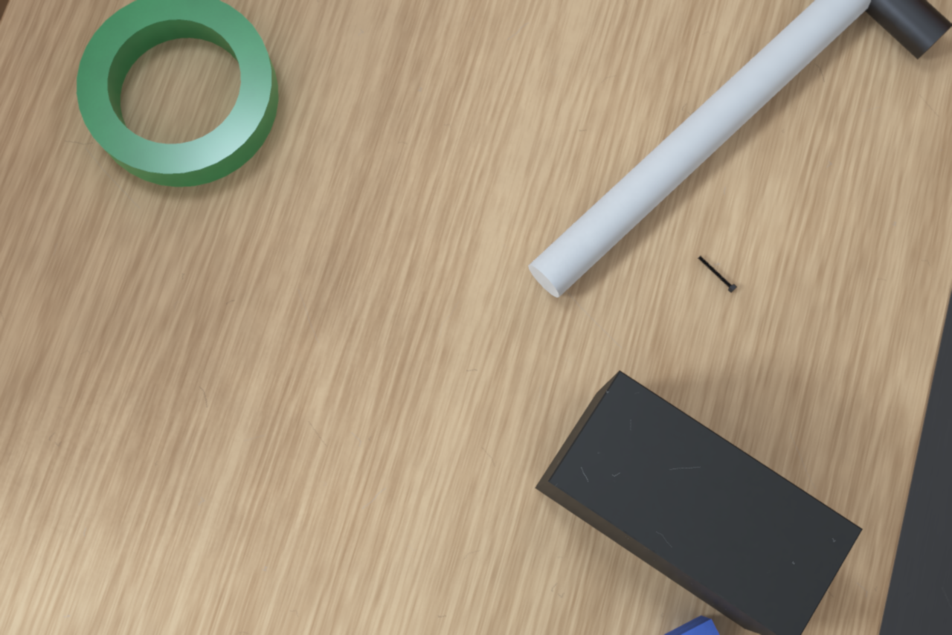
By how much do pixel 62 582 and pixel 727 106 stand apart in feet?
1.491

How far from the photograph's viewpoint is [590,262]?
598 millimetres

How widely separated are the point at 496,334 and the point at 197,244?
18.0cm

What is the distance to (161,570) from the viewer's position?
0.581 metres

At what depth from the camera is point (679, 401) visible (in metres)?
0.603

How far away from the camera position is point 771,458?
598 mm

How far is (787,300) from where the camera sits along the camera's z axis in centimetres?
61.6

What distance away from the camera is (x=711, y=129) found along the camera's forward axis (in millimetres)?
608

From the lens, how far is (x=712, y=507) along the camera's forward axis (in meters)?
0.504

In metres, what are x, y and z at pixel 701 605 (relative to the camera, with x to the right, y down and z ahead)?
(0.123, 0.157, 0.582)

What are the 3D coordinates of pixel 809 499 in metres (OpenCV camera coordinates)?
(0.158, 0.086, 0.505)

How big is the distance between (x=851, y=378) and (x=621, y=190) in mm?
170

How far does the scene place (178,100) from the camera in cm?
63.3

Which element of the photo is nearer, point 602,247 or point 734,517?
point 734,517

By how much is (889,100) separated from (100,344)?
0.485 m

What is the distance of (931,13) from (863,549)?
0.311 metres

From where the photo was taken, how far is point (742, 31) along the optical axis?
0.648m

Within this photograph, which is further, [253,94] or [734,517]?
[253,94]

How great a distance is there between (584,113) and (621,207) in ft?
0.239

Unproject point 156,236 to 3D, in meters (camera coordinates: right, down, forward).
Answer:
(-0.185, -0.047, 0.617)
